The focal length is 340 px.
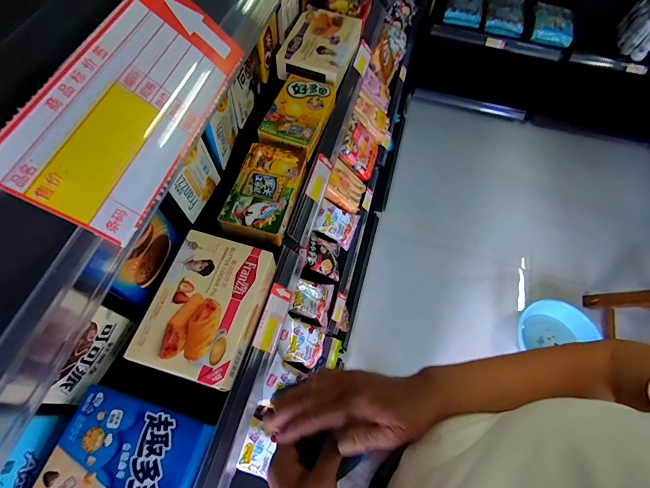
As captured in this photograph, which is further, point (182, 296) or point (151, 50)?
point (182, 296)

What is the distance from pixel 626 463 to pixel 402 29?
1.962 m

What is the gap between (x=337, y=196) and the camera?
3.775ft

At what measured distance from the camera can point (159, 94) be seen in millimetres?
113

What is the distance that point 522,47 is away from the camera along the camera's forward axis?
1.764 m

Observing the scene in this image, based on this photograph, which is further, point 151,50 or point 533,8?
point 533,8

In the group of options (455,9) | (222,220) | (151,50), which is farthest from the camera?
(455,9)

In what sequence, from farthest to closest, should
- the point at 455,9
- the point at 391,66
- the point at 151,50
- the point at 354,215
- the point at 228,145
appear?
the point at 455,9, the point at 391,66, the point at 354,215, the point at 228,145, the point at 151,50

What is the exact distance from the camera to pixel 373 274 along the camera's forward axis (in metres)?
2.045

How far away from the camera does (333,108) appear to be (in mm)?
629

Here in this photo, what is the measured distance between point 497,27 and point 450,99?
0.402m

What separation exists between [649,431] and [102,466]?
1.494 ft

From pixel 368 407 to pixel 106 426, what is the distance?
0.888 ft

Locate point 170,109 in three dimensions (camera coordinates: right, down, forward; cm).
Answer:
(-5.3, -4.6, 11.5)

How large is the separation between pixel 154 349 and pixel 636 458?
16.68 inches

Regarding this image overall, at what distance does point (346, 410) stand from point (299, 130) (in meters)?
0.424

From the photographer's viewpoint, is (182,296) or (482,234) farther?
(482,234)

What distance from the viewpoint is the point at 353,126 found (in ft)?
3.914

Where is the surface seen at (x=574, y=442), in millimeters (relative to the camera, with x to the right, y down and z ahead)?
(169, 135, 231)

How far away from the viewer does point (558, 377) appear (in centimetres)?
35.7

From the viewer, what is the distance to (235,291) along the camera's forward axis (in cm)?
42.4

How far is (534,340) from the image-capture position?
1.402 metres

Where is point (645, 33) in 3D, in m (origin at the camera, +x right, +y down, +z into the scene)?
(1.636, -1.075, 1.736)
